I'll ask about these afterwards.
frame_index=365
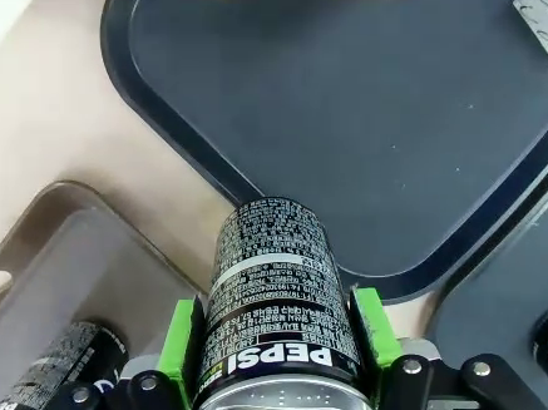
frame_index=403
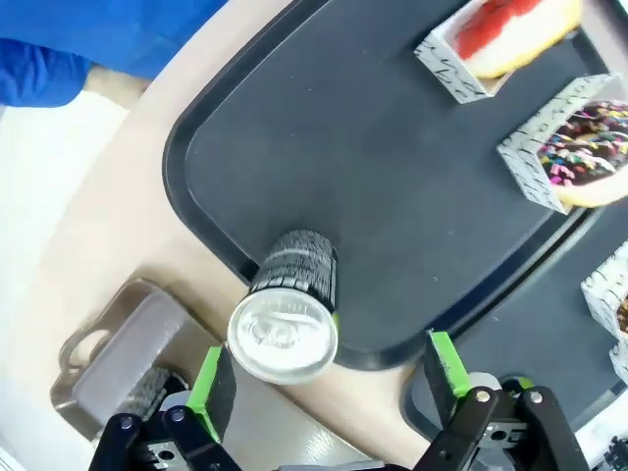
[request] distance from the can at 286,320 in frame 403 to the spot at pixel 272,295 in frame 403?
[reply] 0.013 m.
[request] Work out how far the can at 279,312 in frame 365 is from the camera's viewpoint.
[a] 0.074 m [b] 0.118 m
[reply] b
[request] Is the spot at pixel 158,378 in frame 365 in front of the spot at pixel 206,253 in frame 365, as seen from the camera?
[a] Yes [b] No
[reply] a
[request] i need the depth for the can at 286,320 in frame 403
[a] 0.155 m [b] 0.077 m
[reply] a
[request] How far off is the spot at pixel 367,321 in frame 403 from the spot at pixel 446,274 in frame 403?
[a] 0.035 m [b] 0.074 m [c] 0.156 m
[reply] b
